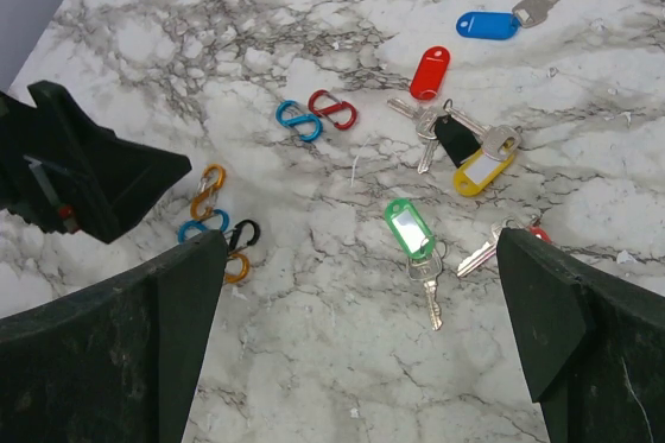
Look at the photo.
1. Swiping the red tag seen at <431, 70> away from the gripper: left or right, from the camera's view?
right
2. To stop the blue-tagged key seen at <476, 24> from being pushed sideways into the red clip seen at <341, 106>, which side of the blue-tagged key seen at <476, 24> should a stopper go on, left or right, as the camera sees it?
left
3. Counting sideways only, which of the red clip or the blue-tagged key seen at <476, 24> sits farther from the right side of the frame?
the red clip
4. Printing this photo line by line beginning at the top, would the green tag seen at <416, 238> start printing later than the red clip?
yes
